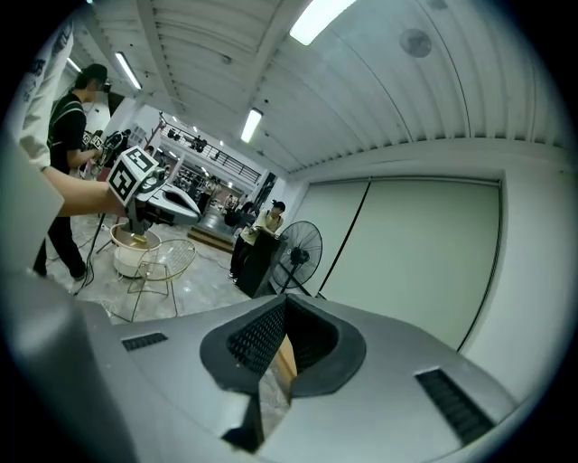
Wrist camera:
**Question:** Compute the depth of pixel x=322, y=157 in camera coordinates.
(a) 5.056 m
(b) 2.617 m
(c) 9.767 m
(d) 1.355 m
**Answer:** b

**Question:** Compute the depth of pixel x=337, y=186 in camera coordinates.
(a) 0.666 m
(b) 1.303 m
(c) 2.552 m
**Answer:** c

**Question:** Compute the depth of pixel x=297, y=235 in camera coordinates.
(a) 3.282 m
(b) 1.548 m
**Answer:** b

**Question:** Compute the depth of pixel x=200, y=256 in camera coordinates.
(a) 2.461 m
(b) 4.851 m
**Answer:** a

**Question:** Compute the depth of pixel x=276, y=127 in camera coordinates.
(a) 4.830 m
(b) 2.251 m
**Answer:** b

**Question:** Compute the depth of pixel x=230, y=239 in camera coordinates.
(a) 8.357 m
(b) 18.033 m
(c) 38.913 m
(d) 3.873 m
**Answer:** d

